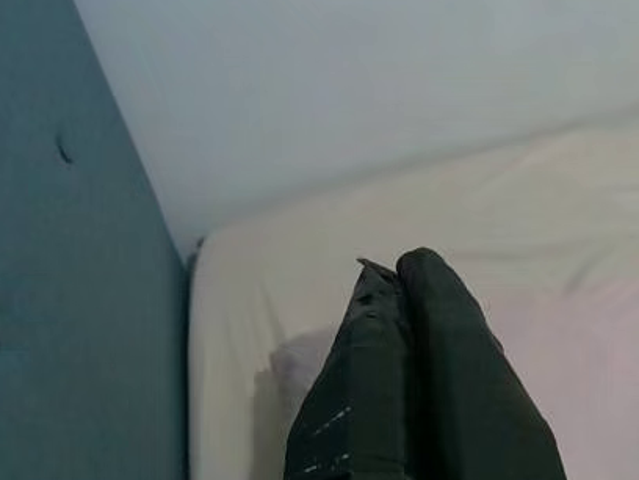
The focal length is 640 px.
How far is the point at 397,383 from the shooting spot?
7.1 cm

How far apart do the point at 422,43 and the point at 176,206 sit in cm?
36.7

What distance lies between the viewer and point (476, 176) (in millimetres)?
879

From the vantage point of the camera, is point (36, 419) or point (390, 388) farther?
point (36, 419)

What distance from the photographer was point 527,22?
2.562 feet

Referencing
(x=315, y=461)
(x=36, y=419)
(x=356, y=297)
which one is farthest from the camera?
(x=36, y=419)

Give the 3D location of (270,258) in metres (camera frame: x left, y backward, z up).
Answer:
(0.065, -0.852, -0.024)

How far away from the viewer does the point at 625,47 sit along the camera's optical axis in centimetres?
81.6

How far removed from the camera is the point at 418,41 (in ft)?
2.533

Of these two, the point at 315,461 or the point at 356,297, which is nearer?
the point at 315,461

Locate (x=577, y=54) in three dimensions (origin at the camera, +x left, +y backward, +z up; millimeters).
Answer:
(-330, -808, 238)

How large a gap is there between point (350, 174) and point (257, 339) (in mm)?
242

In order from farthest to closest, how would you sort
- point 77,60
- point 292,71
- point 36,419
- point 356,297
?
point 292,71
point 77,60
point 36,419
point 356,297

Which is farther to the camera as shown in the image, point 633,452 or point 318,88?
point 318,88

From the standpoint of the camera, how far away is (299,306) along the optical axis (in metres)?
0.780

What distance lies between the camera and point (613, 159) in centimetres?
86.0

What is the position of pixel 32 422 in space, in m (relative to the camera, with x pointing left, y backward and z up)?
(0.168, -0.382, -0.107)

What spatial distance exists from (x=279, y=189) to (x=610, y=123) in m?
0.461

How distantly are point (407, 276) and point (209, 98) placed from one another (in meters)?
0.715

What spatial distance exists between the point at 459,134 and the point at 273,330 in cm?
34.7

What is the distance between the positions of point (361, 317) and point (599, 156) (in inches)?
34.79

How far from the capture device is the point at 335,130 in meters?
0.805

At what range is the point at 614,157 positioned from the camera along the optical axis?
33.92 inches
